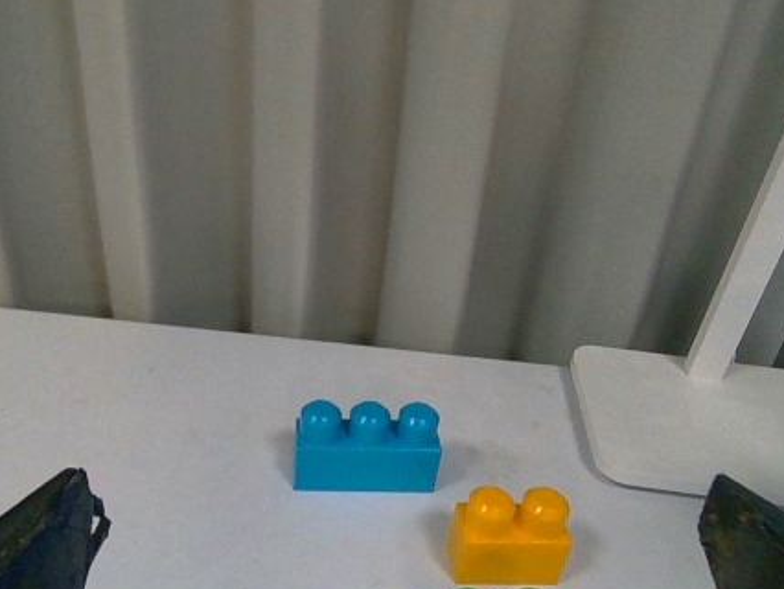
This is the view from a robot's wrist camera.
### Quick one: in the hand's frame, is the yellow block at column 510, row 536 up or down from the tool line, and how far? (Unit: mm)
Down 234 millimetres.

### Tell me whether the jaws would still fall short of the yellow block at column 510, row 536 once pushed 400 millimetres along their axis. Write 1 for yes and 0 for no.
0

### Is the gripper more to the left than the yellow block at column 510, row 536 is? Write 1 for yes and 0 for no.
1

